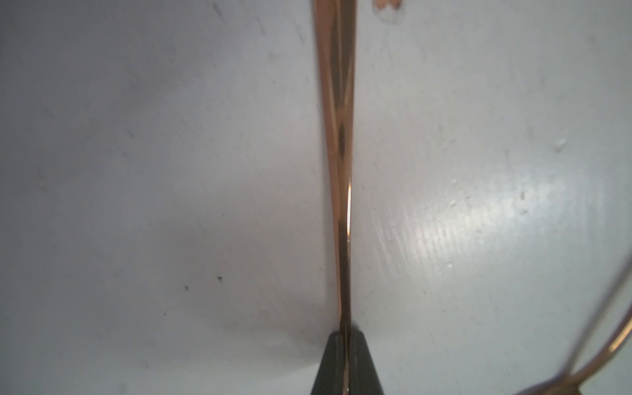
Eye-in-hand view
the spot at (327, 312) depth from viewpoint ... 9.2 centimetres
more distant: the spot at (150, 313) or the spot at (368, 356) ... The spot at (150, 313)
the spot at (278, 347)/the spot at (338, 191) farther from lens ... The spot at (278, 347)
the spot at (370, 308) depth value ... 9.1 centimetres
camera-to-spot at (103, 102) distance ... 7.0 centimetres
